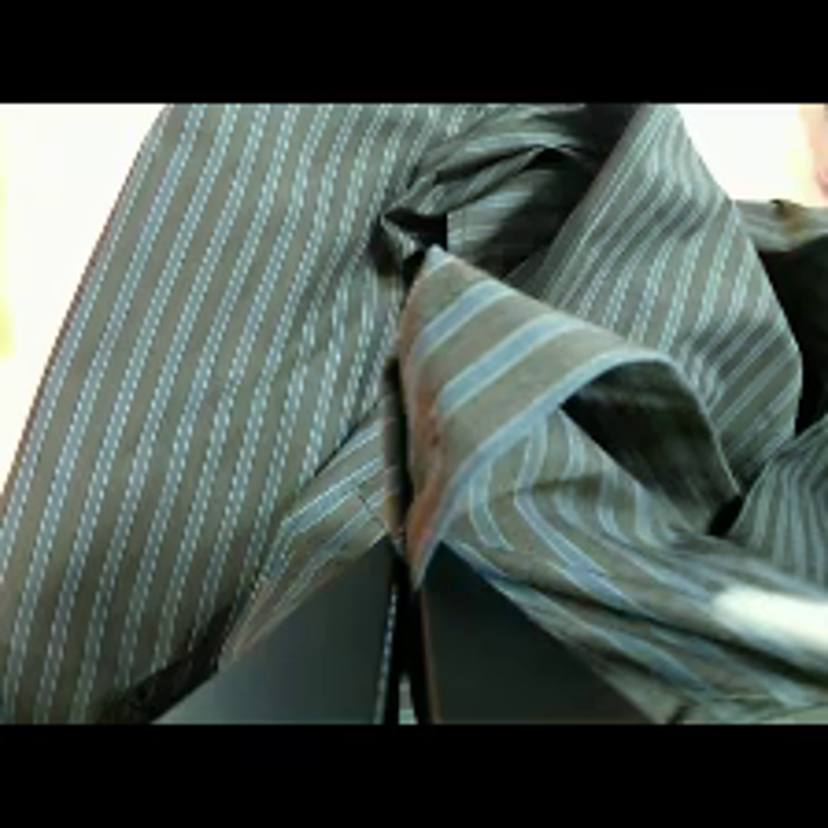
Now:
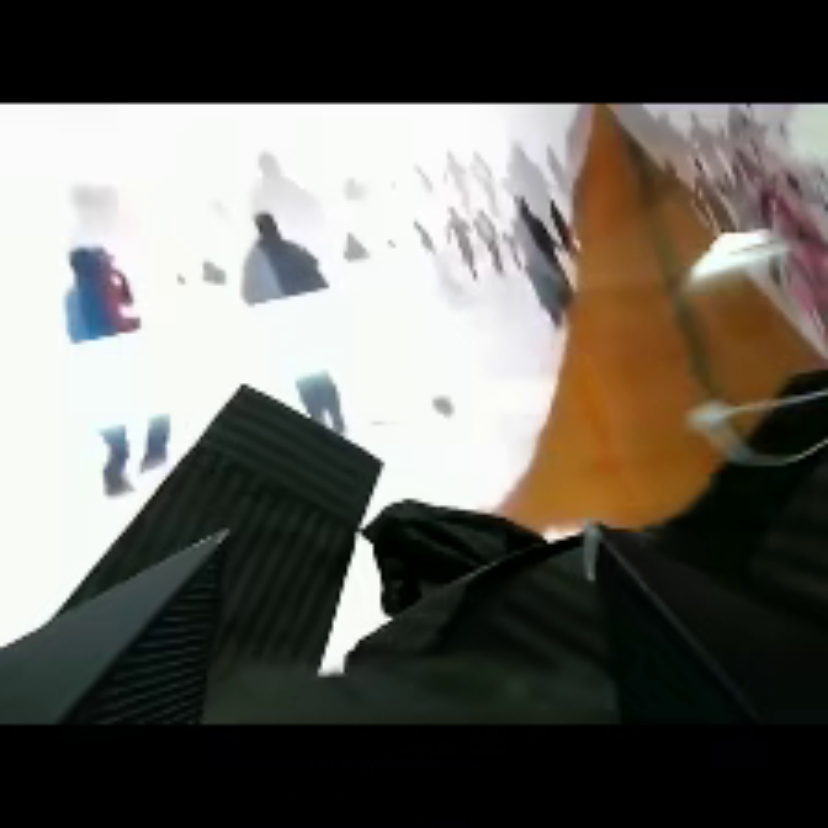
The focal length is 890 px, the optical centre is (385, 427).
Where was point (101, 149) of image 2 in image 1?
out of view
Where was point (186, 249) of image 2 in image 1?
out of view
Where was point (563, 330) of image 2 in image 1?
out of view
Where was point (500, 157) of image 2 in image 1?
out of view
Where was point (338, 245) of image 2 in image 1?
out of view
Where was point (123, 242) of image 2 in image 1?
out of view
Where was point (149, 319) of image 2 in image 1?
out of view
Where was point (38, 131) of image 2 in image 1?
out of view
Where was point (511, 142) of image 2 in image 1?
out of view
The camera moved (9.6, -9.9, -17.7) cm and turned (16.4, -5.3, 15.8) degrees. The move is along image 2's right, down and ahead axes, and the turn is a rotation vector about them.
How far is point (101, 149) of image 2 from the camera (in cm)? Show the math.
Match in image 1: out of view, so can't triangulate
Depth ≈ 56.8 cm
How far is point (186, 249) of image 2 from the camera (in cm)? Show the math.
Match in image 1: out of view, so can't triangulate
Depth ≈ 57.3 cm
